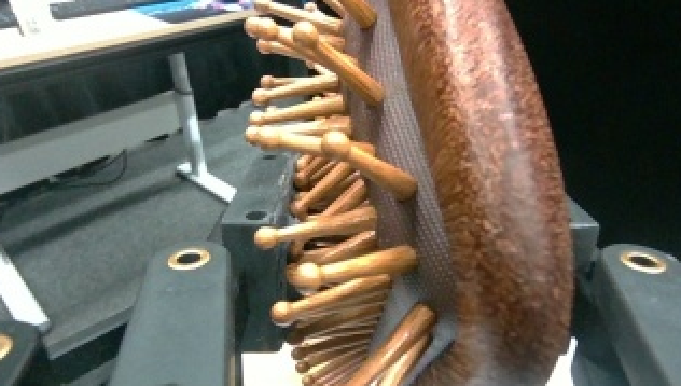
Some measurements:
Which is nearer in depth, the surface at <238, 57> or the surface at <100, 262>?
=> the surface at <100, 262>
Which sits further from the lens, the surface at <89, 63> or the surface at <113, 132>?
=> the surface at <113, 132>
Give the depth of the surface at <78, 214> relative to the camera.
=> 1.78 metres
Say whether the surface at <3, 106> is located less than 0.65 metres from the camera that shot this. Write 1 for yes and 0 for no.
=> 0
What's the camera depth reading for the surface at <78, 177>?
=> 2.00 metres
